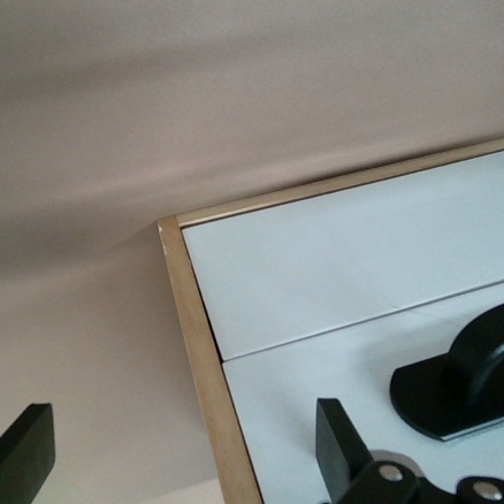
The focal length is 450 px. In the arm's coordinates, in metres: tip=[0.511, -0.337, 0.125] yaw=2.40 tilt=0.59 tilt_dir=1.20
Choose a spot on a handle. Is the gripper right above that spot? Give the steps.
Handle: at (501, 364)
Where the gripper would land: (144, 216)
Offset right in the image ≈ 0.116 m
Offset up in the image ≈ 0.011 m (measured in the arm's xy plane; from this camera angle, the point appears below the landing spot)
Image right, in the arm's axes = (cos(yaw), sin(yaw)) = (cos(2.40), sin(2.40)) = (-0.737, 0.675)
Image up, in the arm's axes = (-sin(yaw), cos(yaw)) = (-0.675, -0.737)
Move = offset right × image right + offset up × image up = 0.116 × (-0.737, 0.675) + 0.011 × (-0.675, -0.737) = (-0.093, 0.070) m
Goal = tip + move = (0.511, -0.337) + (-0.093, 0.070) = (0.418, -0.267) m
Distance to move = √((-0.093)² + 0.070²) = 0.116 m
Lined up (within 0.02 m)? 0.116 ≥ 0.02, so no
